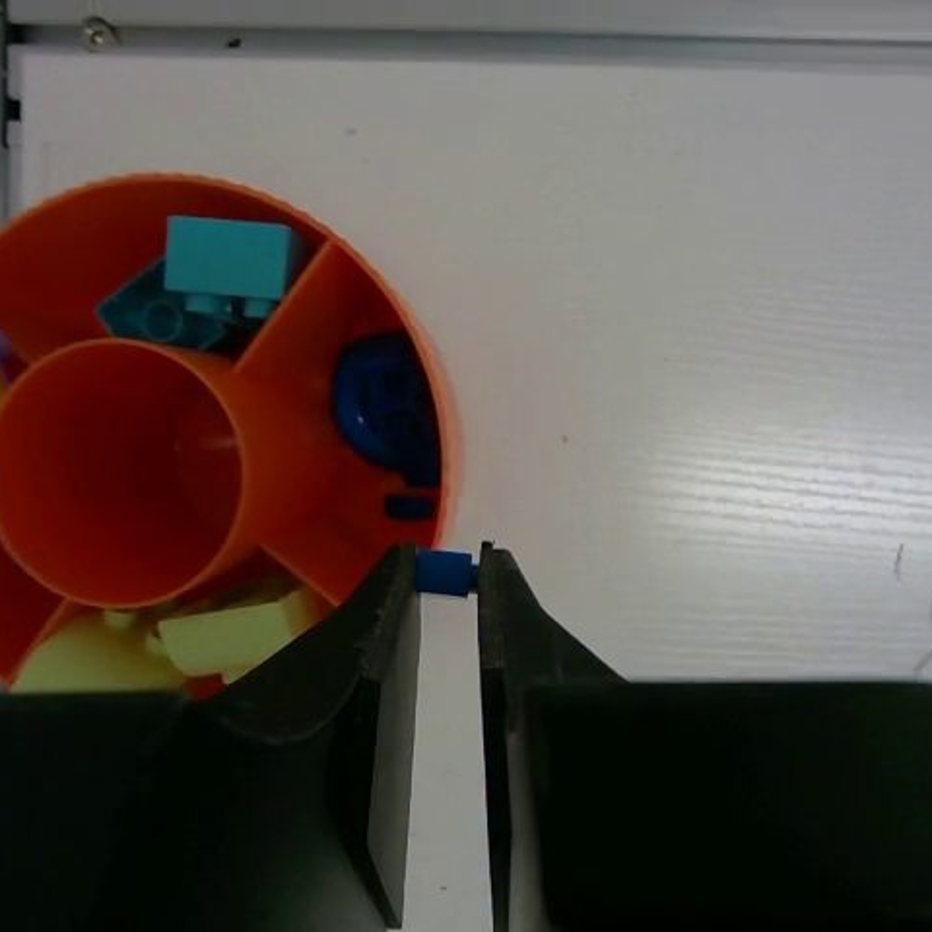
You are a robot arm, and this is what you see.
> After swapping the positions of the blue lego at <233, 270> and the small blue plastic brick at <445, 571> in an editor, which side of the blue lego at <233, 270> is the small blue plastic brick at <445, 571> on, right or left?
left
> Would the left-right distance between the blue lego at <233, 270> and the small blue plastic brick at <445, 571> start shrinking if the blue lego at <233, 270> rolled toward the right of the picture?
yes
